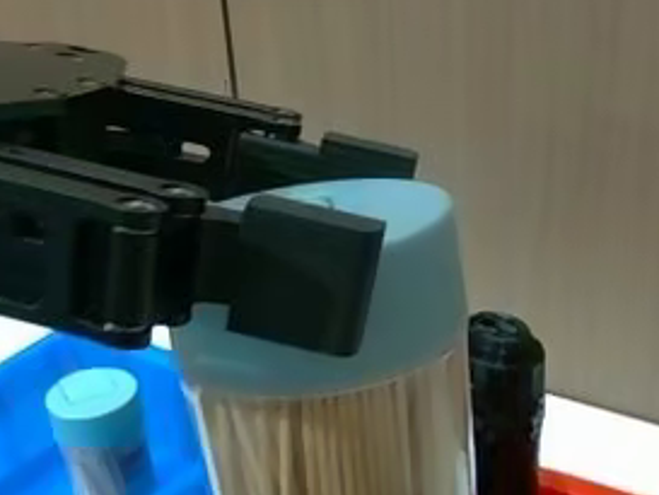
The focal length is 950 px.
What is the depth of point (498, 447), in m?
0.406
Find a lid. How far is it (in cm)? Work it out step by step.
Location: (97, 409)
Opposite edges: (47, 408), (141, 408)
Span in pixels = 141 - 47 = 94 px
Real span ≈ 4.9 cm
Depth = focal length × real span / span in pixels = 950 × 4.9 / 94 = 49.5 cm
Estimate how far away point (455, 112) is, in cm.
58.6
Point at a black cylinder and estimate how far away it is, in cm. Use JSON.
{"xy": [503, 348], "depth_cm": 39.4}
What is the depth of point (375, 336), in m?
0.139
